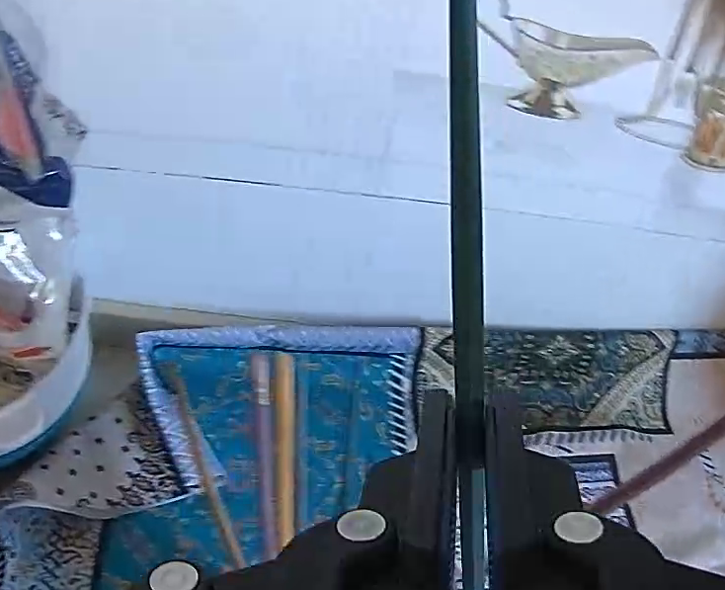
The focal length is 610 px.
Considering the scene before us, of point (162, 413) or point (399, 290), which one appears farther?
point (399, 290)

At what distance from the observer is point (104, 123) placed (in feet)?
1.270

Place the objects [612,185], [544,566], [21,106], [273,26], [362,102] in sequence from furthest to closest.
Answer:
[612,185], [362,102], [273,26], [21,106], [544,566]

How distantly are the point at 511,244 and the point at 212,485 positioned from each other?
0.943ft

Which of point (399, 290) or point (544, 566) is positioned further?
point (399, 290)

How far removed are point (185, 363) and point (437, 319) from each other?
8.41 inches

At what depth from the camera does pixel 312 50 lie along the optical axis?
356mm

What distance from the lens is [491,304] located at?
49.0cm

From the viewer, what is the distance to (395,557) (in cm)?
7.9

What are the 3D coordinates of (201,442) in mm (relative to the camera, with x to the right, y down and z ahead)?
(-124, 110, 440)

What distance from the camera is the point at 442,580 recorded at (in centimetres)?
7.5

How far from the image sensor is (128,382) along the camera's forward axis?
18.63 inches

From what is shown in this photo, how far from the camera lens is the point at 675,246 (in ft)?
1.472

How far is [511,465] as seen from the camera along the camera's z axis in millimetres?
95

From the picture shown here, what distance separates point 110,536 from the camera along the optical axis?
1.250 feet

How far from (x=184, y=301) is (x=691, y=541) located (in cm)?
45.8

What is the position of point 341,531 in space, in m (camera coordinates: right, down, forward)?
(-0.004, 0.033, 0.081)

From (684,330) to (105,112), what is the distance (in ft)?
1.710

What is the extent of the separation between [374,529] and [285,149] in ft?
1.149

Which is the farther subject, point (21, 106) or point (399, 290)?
point (399, 290)

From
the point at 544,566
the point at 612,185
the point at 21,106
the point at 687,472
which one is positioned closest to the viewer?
the point at 544,566

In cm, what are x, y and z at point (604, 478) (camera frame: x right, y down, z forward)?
(19.6, 15.6, 46.1)

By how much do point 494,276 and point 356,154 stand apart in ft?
0.494
